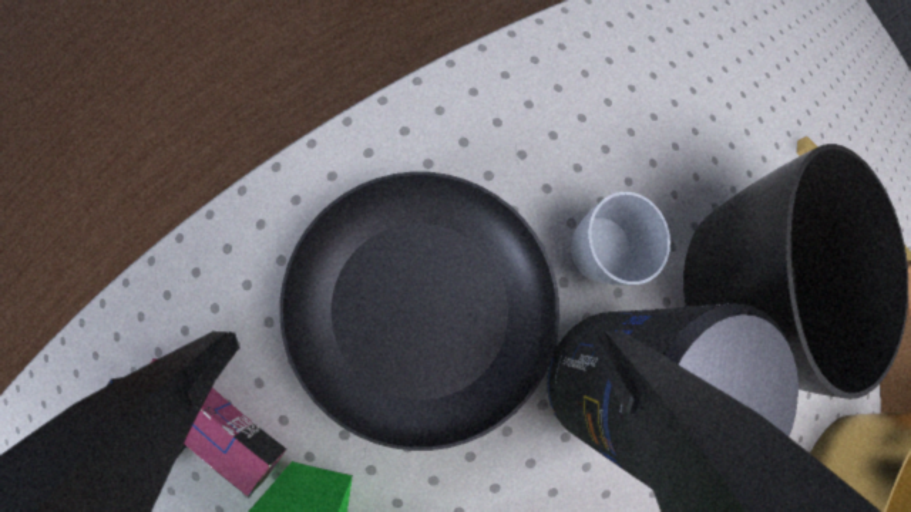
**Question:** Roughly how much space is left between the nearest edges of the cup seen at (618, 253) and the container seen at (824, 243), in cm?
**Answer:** 2.9 cm

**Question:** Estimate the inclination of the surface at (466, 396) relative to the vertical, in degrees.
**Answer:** 61°

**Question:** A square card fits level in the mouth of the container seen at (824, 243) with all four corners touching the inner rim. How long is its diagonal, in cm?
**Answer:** 12.3 cm

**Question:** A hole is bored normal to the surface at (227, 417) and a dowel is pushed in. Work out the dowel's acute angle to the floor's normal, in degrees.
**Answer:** 90°

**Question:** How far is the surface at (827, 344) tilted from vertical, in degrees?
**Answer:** 6°

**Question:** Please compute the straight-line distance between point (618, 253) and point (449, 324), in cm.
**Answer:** 10.3 cm

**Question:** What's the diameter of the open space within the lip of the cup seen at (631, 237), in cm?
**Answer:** 4.3 cm

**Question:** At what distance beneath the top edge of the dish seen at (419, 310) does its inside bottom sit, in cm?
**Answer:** 2.4 cm

